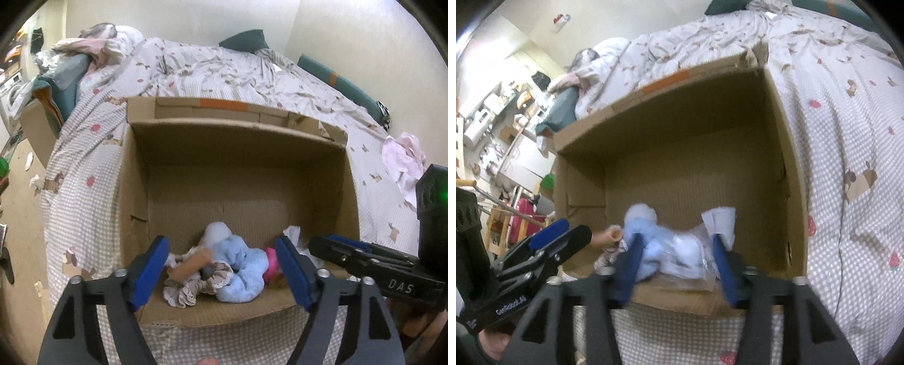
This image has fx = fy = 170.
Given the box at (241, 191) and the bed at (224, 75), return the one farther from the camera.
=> bed
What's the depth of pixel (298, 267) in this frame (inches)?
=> 3.0
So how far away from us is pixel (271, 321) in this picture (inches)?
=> 7.0
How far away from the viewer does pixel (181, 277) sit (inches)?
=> 6.4
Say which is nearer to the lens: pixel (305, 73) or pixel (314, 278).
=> pixel (314, 278)
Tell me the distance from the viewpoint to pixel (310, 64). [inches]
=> 38.8
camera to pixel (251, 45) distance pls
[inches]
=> 41.6
